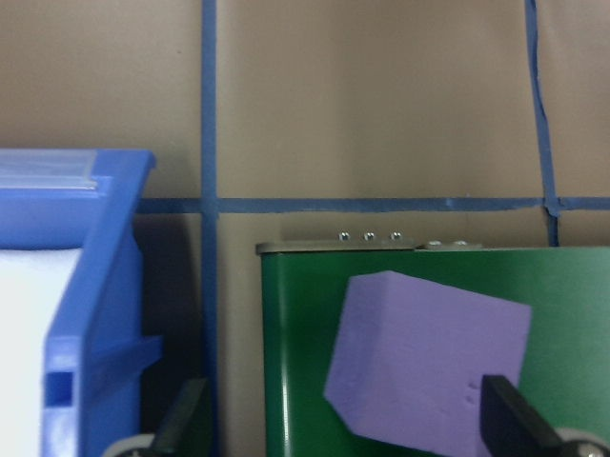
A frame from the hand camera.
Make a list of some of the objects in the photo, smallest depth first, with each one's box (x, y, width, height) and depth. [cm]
- blue plastic bin: [0, 149, 161, 308], 16.9 cm
- green metal box: [258, 243, 352, 214], 22.7 cm

